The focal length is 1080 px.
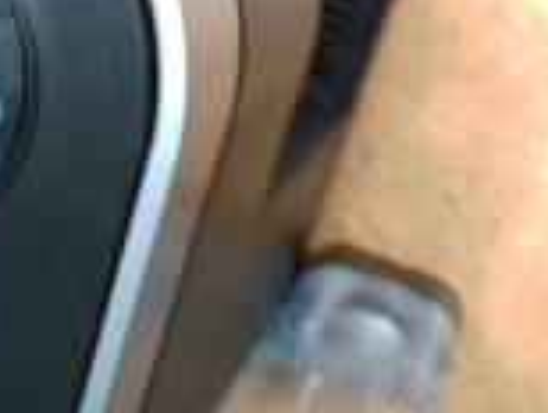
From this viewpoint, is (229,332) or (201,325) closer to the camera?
(201,325)

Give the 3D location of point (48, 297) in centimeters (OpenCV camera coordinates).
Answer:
(-4.0, 1.6, 19.1)

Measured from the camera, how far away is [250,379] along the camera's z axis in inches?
15.59

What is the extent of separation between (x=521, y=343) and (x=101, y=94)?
1.182ft

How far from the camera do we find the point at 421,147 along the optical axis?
1.584ft

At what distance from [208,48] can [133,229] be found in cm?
3.3

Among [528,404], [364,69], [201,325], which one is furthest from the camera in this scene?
[528,404]

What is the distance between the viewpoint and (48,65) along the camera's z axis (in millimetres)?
178

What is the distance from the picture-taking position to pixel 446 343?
18.19 inches

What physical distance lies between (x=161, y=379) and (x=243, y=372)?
6.19 inches

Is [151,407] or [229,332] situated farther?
[229,332]

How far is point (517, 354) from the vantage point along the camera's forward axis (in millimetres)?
500

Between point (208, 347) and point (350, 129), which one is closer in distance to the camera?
point (208, 347)

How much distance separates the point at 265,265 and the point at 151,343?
13.7cm

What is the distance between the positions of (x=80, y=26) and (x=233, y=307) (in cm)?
15.1

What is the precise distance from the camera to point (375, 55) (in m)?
0.47

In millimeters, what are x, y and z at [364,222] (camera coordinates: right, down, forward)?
(42, 7, 499)

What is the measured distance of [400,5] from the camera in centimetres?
46.7

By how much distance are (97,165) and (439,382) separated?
11.39 inches

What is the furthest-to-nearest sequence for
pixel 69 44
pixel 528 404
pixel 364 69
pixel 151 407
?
pixel 528 404
pixel 364 69
pixel 151 407
pixel 69 44

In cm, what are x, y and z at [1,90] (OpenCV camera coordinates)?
(-4.5, -1.9, 18.0)

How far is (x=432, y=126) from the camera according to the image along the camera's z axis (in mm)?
479

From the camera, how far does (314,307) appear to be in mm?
456
